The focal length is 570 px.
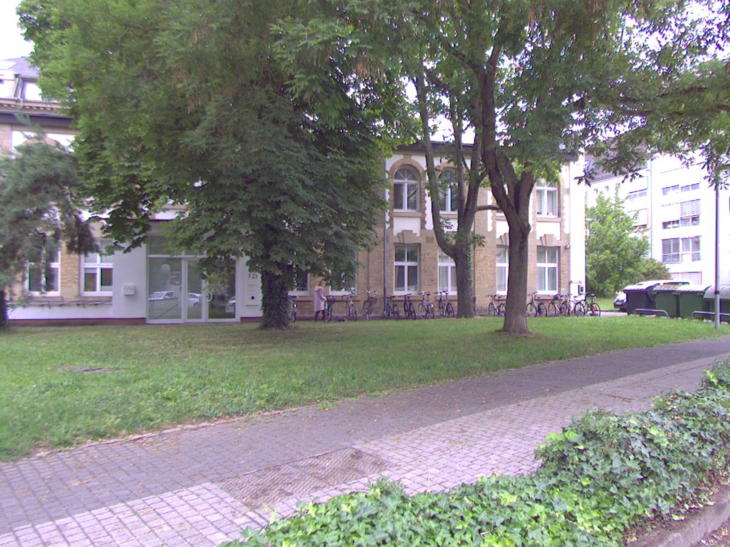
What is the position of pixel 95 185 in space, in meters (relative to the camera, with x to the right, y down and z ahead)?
(-7.43, -2.35, 16.15)

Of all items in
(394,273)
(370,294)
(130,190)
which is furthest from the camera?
(394,273)

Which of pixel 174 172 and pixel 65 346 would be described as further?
pixel 65 346

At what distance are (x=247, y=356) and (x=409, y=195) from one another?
2085 cm

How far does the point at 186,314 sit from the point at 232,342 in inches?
358

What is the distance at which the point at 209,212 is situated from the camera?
10.6 meters

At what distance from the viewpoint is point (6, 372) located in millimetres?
9278

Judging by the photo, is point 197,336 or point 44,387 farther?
point 197,336

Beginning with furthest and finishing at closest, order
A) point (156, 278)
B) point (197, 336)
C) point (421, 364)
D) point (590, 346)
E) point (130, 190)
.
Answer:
1. point (156, 278)
2. point (130, 190)
3. point (197, 336)
4. point (590, 346)
5. point (421, 364)

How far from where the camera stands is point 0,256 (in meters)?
15.9

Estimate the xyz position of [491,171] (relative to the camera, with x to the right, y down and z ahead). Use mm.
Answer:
(2416, -1863, 10670)

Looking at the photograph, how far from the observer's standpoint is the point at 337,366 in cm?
887

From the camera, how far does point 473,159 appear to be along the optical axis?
410 inches

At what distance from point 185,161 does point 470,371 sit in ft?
21.1

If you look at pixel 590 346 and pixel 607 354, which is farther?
pixel 590 346

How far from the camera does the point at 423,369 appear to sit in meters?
8.41

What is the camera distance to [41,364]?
10.2 metres

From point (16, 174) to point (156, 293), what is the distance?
26.9 feet

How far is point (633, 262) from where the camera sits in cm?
4051

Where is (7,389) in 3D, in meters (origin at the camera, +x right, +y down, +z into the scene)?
(-4.44, 1.40, 7.31)

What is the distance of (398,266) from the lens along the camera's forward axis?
2933 centimetres

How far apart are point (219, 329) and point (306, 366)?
9.74m

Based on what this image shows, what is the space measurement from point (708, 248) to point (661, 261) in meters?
3.97
